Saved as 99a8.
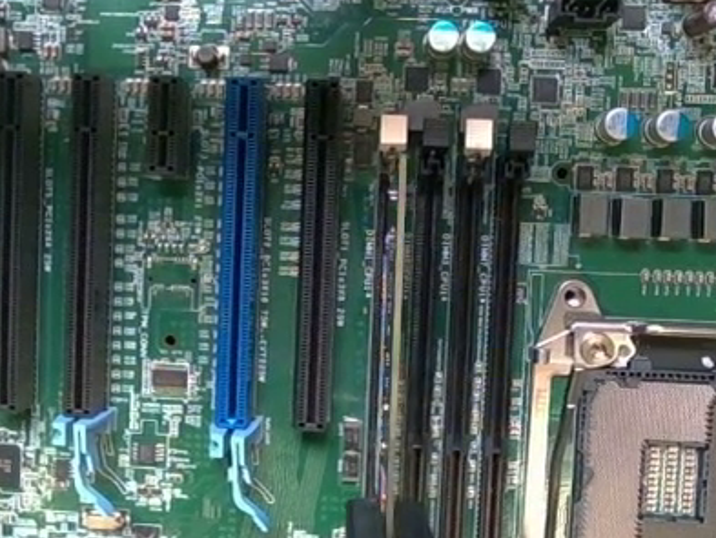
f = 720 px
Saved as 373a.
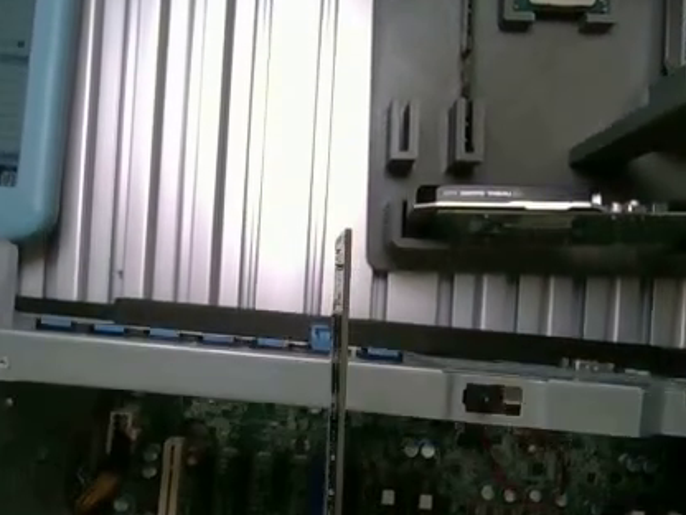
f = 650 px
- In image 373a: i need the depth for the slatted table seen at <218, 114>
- That's 39.7 centimetres.
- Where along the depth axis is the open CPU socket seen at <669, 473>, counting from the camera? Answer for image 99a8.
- I'd estimate 19.2 centimetres.
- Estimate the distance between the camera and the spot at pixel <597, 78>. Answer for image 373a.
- The camera is 40.4 centimetres from the spot at pixel <597, 78>.
